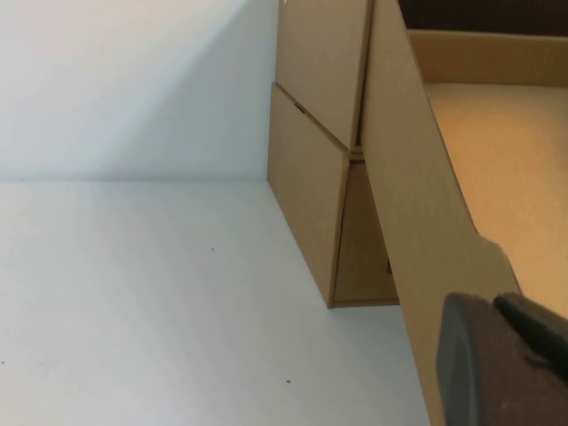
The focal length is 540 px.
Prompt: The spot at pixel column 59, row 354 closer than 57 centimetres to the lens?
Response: yes

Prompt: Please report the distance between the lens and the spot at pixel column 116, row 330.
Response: 39.2 centimetres

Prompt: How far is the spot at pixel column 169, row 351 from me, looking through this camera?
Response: 37.5 centimetres

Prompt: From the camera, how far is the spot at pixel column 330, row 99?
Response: 41.4 centimetres

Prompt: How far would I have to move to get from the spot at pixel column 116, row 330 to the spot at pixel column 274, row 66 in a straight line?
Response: 35.1 centimetres

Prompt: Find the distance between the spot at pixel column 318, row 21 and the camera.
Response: 44.0 centimetres

